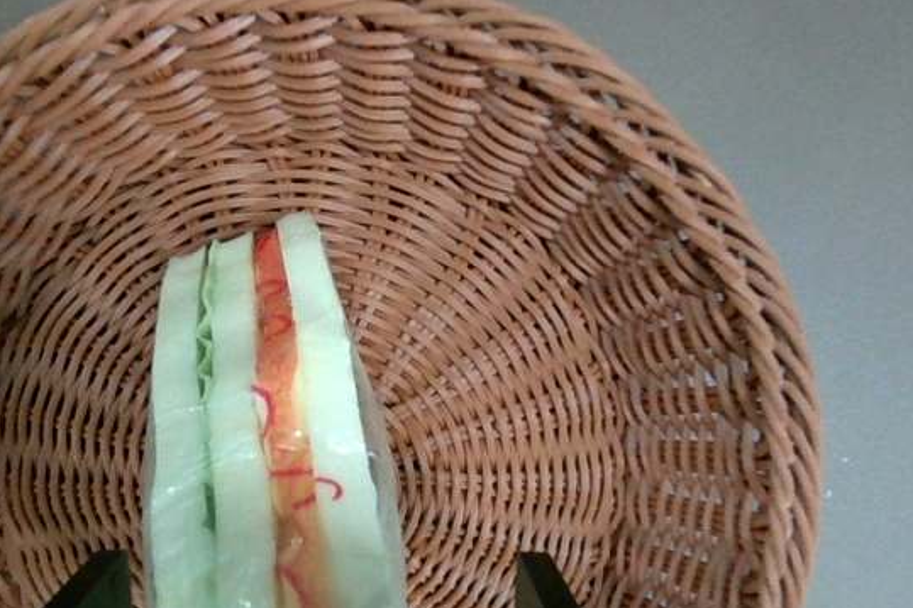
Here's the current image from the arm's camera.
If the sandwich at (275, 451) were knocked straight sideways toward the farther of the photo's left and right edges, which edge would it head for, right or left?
Right.
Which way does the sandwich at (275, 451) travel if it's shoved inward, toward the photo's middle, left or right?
Right.
